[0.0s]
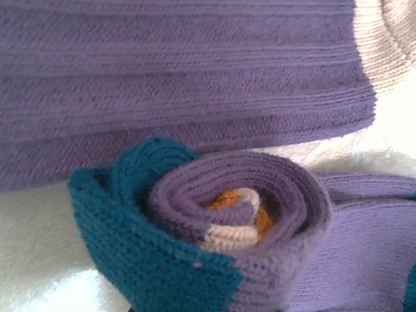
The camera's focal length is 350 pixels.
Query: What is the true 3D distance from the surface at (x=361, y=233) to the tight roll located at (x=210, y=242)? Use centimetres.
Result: Approximately 8.5 cm.
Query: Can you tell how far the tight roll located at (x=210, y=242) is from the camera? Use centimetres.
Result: Estimated at 6.8 cm.
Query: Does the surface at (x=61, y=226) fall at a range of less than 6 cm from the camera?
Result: nope
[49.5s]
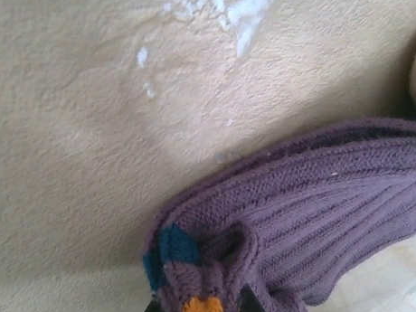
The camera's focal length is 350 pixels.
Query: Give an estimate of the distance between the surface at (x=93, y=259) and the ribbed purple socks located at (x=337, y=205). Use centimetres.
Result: Best guess: 7.3 cm.
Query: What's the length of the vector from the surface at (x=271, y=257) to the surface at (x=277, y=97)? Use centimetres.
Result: My estimate is 5.0 cm.
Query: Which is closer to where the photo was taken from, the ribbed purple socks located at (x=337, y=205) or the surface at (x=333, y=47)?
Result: The surface at (x=333, y=47) is closer to the camera.
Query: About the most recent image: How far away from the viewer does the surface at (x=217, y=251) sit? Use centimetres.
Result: Around 8.6 cm.
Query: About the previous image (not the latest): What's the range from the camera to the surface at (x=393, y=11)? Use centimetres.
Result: The surface at (x=393, y=11) sits about 10.1 cm away.
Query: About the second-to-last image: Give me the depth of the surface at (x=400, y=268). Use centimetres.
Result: 14.5 cm or so.
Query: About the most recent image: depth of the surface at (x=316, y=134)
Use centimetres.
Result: Somewhere near 9.4 cm.
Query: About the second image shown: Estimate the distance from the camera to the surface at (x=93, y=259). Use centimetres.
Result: Depth: 8.3 cm.
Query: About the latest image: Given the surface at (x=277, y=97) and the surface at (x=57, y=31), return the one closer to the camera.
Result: The surface at (x=57, y=31) is closest.
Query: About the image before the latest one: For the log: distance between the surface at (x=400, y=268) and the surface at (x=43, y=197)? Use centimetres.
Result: Roughly 13.9 cm in a straight line.
